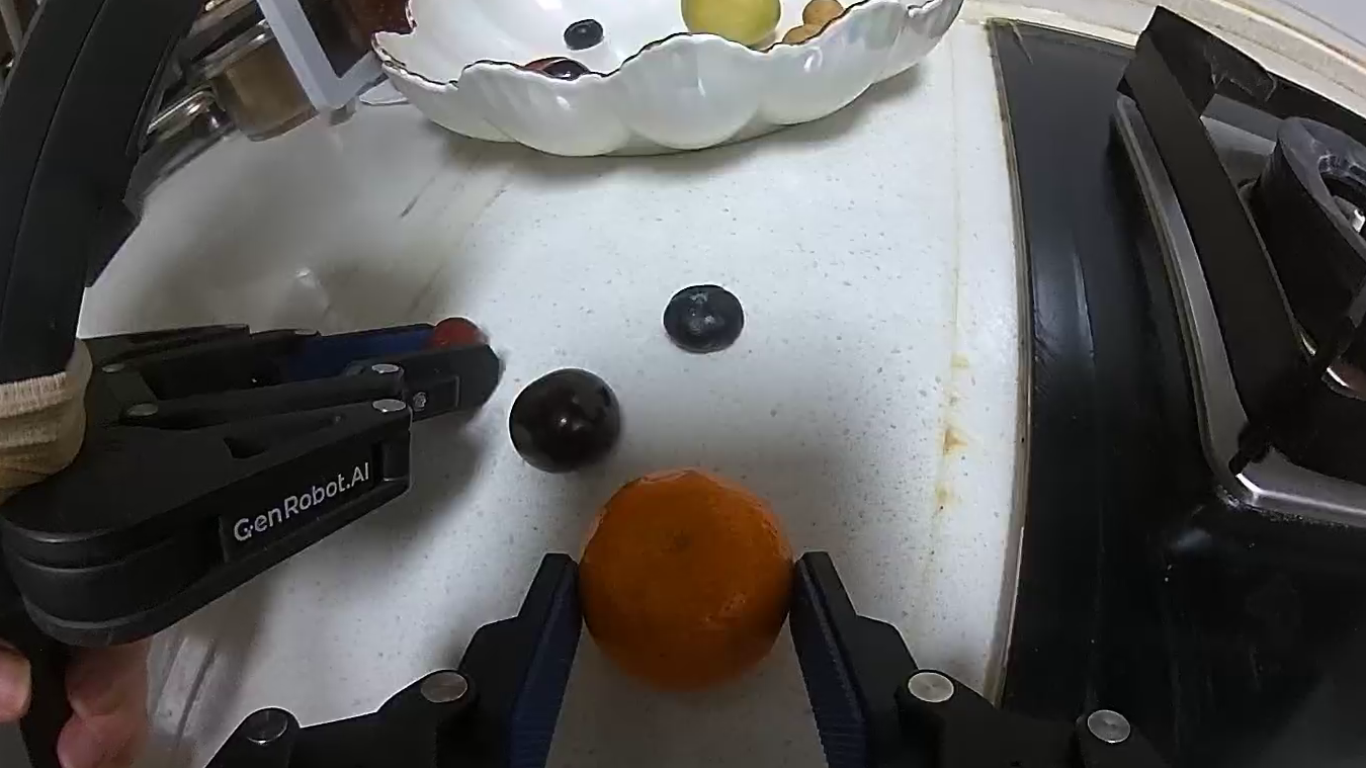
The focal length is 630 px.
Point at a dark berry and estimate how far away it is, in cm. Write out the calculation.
Location: (566, 414)
Endpoints: (514, 446), (614, 396)
Span in pixels = sqrt((614 - 514)**2 + (446 - 396)**2) = 112 px
Real span ~ 2.9 cm
Distance = focal length * real span / span in pixels = 630 * 2.9 / 112 = 16.3 cm
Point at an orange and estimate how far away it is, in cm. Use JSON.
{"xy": [684, 565], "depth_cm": 10.9}
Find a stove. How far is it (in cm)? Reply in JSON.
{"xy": [1212, 305], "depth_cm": 12.5}
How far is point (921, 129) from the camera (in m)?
0.229
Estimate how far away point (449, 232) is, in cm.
24.2
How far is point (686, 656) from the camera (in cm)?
10.6
